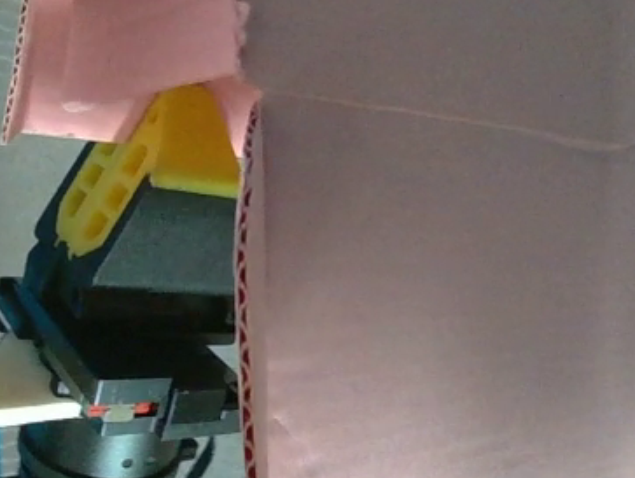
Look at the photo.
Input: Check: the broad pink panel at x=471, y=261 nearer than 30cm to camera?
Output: Yep.
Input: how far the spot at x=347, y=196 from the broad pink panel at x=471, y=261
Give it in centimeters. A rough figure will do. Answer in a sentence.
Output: The actual distance between the spot at x=347, y=196 and the broad pink panel at x=471, y=261 is close to 3cm.
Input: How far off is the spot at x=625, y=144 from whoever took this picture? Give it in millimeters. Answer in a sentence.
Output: The range from the camera to the spot at x=625, y=144 is 178mm.
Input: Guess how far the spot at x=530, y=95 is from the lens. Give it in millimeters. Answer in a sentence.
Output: The z-distance from the camera to the spot at x=530, y=95 is 154mm.
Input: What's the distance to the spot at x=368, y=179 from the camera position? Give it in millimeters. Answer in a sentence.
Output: The camera sees the spot at x=368, y=179 at a depth of 123mm.
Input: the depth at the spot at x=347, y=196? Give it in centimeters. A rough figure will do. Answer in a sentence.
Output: The distance between the lens and the spot at x=347, y=196 is 12cm.
